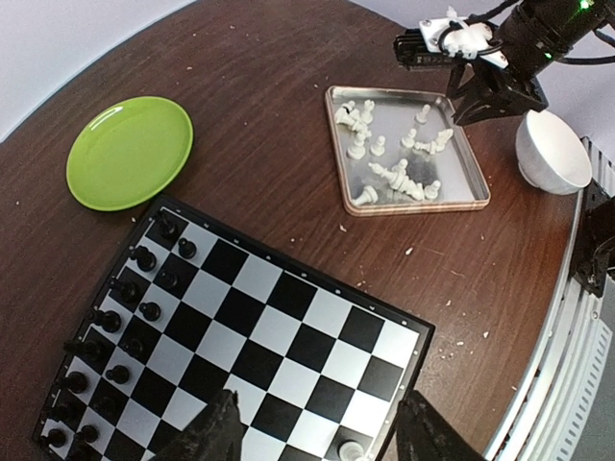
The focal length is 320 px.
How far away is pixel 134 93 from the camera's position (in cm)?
34.4

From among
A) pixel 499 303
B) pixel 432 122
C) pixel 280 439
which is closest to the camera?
pixel 280 439

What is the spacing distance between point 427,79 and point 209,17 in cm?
35.5

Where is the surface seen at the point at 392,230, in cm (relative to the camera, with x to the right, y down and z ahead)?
(7.5, -0.9, 31.2)

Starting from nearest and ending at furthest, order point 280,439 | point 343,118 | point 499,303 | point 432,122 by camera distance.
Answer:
point 280,439, point 499,303, point 343,118, point 432,122

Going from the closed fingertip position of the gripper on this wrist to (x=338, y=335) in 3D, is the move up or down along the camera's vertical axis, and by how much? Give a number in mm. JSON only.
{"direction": "down", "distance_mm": 24}

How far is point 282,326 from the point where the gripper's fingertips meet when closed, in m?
0.161

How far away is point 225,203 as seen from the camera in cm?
30.2

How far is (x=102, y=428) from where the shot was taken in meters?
0.197

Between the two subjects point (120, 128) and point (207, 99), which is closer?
point (120, 128)

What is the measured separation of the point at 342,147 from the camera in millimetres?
338

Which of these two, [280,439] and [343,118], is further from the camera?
[343,118]

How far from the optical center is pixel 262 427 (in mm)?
219

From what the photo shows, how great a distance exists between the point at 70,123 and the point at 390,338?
1.483 ft

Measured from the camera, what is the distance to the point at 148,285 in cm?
24.8

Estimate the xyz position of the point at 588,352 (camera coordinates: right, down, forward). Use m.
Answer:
(0.332, 0.137, 0.281)

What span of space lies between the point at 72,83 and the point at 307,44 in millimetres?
357

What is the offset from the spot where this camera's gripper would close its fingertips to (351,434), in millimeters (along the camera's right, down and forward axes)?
(27, 101, 131)

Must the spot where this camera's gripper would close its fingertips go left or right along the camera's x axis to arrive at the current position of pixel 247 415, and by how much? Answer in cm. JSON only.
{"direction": "left", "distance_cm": 5.4}

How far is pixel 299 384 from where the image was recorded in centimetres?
23.5

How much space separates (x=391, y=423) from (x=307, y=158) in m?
0.265

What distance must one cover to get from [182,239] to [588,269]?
46.9 cm

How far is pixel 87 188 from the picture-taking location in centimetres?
27.9

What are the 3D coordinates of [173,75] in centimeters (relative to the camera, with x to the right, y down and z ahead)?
(-18.8, -21.7, 36.1)

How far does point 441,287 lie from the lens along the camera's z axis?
0.972 ft

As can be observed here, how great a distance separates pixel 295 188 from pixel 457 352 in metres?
0.225

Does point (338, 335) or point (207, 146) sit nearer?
point (338, 335)
